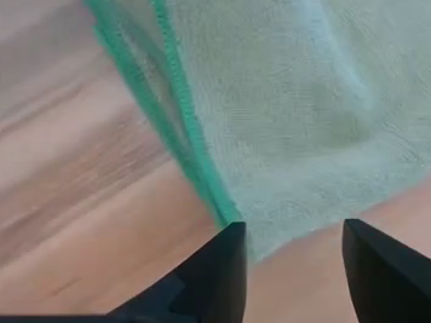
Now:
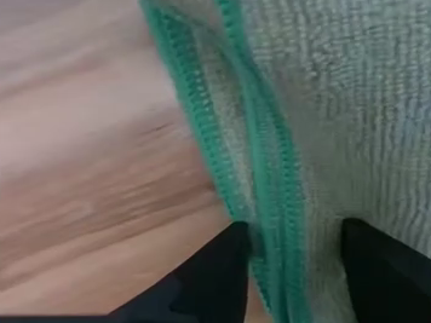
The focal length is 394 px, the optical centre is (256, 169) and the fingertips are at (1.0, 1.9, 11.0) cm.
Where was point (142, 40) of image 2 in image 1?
[108, 68]
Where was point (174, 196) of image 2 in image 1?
[145, 158]
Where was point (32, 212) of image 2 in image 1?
[58, 185]
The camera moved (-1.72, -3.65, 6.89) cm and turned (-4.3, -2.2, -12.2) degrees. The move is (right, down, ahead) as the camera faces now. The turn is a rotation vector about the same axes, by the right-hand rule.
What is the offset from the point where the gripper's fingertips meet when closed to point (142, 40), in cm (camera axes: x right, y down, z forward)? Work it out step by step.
Match in image 1: (108, 68)
Lens distortion: small
Corrected for the turn = (108, 68) rotated by (4.3, 2.2, 12.2) degrees = (149, 9)
Disparity in y = 9 − 40 = -31 px
Pixels from centre = 9 − 169 = -160 px
Depth = (focal length × move down − pixels from centre × move ahead) ÷ disparity = (394 × (-3.65) − (-160) × 6.89) ÷ (-31) = (-1438.1 − (-1102.4)) ÷ (-31) = -335.7 ÷ (-31) = 10.8 cm
Right of the camera = (x − centre x) × depth ÷ focal length = (142 − 256) × 10.8 ÷ 394 = -3.1 cm
Down from the camera = (y − centre y) × depth ÷ focal length = (40 − 169) × 10.8 ÷ 394 = -3.5 cm
Offset = (right, down, depth) − fingertips = (-3.1, -3.5, 10.8) − (1.0, 1.9, 11.0) = (-4.1, -5.4, -0.2) cm
Would closing now pinch that exact spot? no
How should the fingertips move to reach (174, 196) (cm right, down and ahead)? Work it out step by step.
Match in image 1: (145, 158)
Lens distortion: small
Corrected for the turn = (145, 158) rotated by (4.3, 2.2, 12.2) degrees = (168, 107)
Disparity in y = 107 − 196 = -89 px
Pixels from centre = 107 − 169 = -62 px
Depth = (focal length × move down − pixels from centre × move ahead) ÷ disparity = (394 × (-3.65) − (-62) × 6.89) ÷ (-89) = (-1438.1 − (-427.18)) ÷ (-89) = -1010.92 ÷ (-89) = 11.4 cm
Right of the camera = (x − centre x) × depth ÷ focal length = (174 − 256) × 11.4 ÷ 394 = -2.4 cm
Down from the camera = (y − centre y) × depth ÷ focal length = (196 − 169) × 11.4 ÷ 394 = 0.8 cm
Offset = (right, down, depth) − fingertips = (-2.4, 0.8, 11.4) − (1.0, 1.9, 11.0) = (-3.4, -1.1, 0.4) cm
Would closing now pinch that exact spot? maybe
